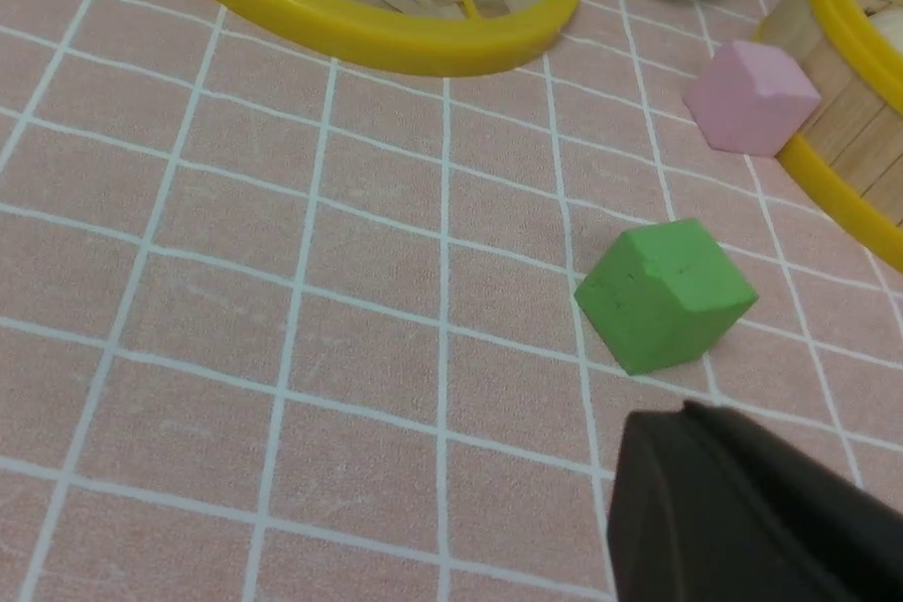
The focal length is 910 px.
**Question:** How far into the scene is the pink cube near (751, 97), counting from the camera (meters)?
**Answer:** About 0.378 m.

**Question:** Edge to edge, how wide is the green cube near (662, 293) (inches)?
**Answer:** Probably around 1.8 in.

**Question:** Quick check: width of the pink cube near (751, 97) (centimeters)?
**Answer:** It measures about 4.8 cm.

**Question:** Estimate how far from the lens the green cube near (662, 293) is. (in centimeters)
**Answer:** The depth is 27.2 cm.

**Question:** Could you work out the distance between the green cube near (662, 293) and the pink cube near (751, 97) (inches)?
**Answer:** It's about 6.0 in.

